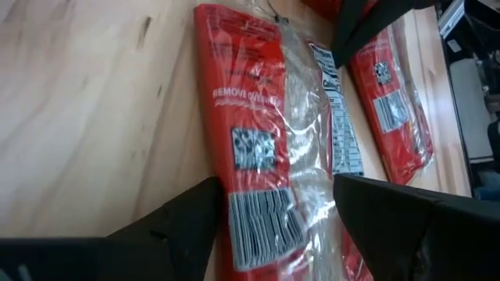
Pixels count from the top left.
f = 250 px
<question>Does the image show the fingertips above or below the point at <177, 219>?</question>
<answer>above</answer>
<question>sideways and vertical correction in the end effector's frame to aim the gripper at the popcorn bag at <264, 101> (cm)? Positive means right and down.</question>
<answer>-0.5, -3.5</answer>
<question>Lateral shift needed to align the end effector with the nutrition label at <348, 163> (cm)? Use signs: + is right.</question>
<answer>4.2</answer>
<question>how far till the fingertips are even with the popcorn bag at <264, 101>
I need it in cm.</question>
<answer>1.2</answer>
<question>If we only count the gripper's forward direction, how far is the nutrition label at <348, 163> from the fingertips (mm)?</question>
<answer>30</answer>
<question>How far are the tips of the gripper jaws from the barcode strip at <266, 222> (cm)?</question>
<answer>1.7</answer>
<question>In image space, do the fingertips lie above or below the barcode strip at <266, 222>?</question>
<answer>above</answer>
